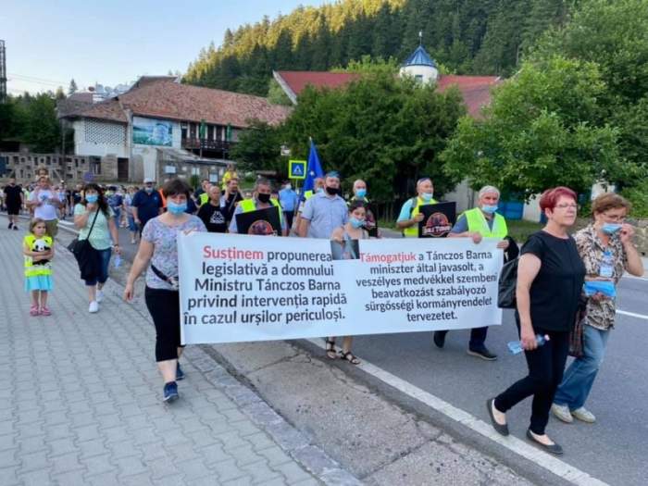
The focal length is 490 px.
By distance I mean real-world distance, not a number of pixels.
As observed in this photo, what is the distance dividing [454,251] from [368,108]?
20.1 meters

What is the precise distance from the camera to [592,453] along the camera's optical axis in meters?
3.32

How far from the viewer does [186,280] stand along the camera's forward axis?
13.3 feet

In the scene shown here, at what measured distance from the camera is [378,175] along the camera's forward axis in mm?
24500

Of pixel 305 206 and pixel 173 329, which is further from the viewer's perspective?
pixel 305 206

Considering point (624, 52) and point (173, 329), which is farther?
point (624, 52)

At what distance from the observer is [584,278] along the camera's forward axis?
3318mm

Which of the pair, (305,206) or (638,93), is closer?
(305,206)

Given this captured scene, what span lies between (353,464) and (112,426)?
1.78 metres

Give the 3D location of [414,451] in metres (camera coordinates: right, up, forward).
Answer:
(0.60, -1.39, 3.29)

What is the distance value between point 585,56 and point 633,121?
150 inches

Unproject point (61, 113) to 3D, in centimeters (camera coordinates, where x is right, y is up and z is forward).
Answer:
(-2711, 1339, 5088)

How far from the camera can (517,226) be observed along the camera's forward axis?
24516mm

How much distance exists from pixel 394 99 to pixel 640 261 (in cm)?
2147

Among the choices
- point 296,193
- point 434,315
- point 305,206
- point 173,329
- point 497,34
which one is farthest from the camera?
point 497,34

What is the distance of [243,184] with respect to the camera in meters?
39.5

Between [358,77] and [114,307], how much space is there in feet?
77.2

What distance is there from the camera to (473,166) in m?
19.4

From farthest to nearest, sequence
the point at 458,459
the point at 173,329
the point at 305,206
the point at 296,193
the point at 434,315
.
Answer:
the point at 296,193, the point at 305,206, the point at 434,315, the point at 173,329, the point at 458,459

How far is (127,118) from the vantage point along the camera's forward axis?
48219 millimetres

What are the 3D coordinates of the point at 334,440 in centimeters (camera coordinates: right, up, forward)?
(7, -138, 345)

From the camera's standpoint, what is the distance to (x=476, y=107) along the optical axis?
123 ft

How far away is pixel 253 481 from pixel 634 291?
9340mm
